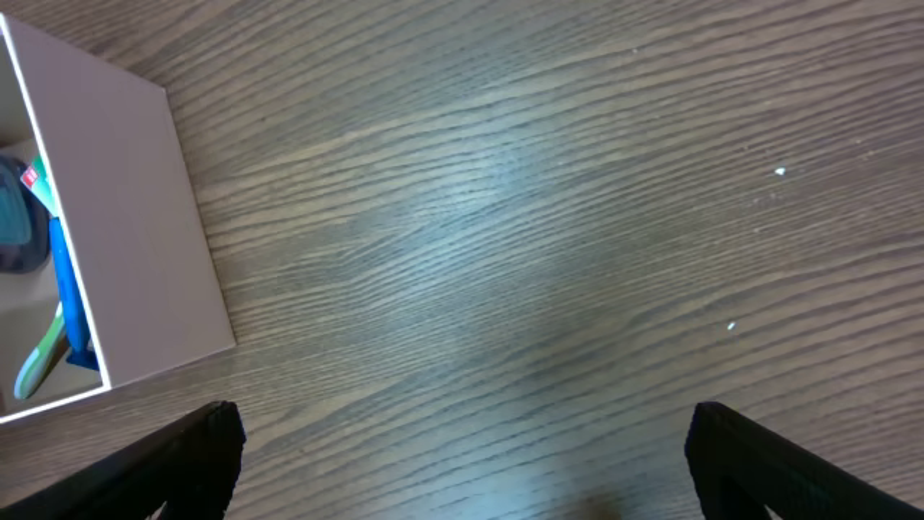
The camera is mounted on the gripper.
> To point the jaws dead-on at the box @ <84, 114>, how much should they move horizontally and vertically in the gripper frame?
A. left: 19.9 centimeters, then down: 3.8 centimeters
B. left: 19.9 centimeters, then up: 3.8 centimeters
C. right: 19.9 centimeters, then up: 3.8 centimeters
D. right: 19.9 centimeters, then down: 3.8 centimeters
B
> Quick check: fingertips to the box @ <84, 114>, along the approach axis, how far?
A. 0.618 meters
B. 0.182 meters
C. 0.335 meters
B
